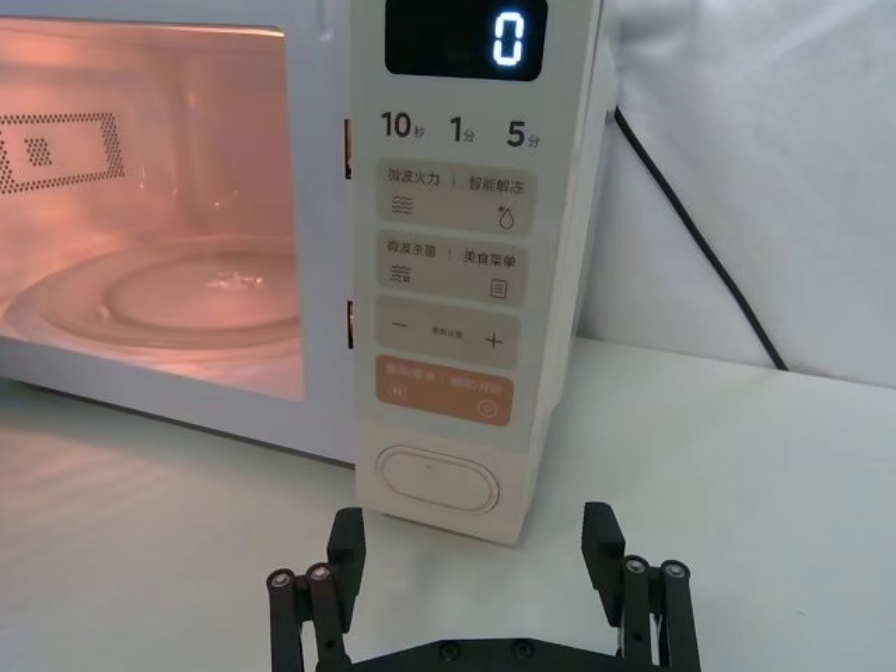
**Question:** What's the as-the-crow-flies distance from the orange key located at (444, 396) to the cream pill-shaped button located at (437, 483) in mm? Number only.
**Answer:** 47

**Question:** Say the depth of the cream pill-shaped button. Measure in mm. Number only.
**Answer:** 252

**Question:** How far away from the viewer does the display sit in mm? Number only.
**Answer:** 176

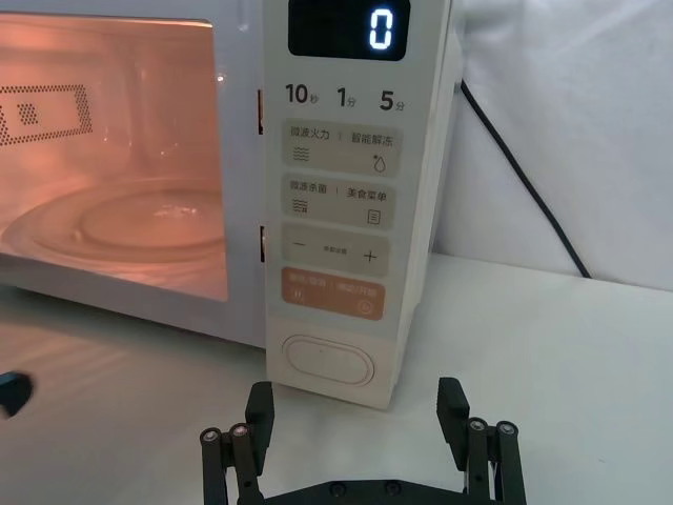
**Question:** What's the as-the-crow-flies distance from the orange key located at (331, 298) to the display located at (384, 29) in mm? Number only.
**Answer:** 134

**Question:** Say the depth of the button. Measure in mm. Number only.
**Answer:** 251

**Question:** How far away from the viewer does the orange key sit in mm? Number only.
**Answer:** 232

